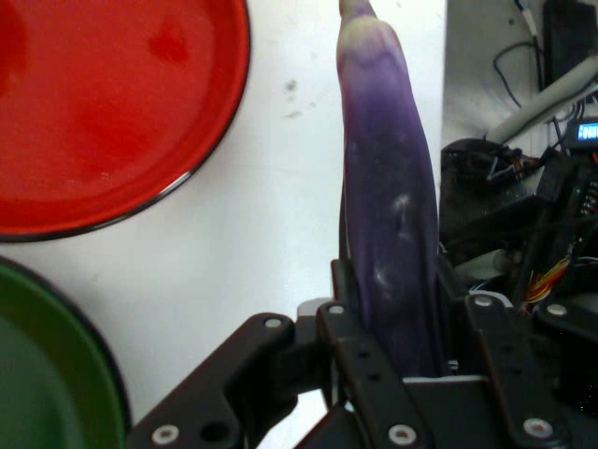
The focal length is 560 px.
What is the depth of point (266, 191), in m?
0.355
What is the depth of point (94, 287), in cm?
32.5
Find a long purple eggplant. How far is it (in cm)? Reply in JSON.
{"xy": [390, 225], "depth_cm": 17.1}
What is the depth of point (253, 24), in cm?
37.8
